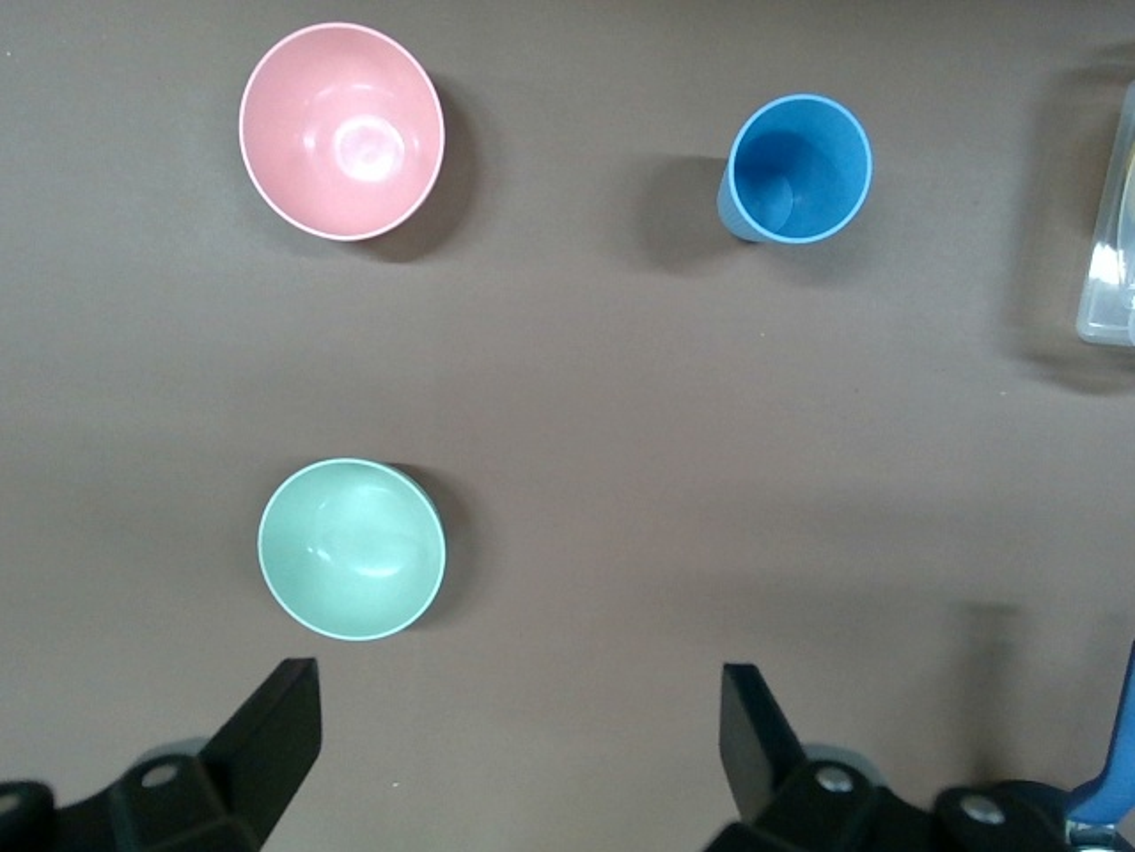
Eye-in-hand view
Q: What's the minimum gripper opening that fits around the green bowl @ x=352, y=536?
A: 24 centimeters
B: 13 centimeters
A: B
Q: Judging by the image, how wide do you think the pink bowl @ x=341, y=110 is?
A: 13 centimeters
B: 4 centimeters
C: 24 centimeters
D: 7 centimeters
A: A
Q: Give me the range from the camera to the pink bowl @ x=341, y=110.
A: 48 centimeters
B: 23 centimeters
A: A
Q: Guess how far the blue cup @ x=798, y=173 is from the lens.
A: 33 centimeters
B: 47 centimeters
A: B
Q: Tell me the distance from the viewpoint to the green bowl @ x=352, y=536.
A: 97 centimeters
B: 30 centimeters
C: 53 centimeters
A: C
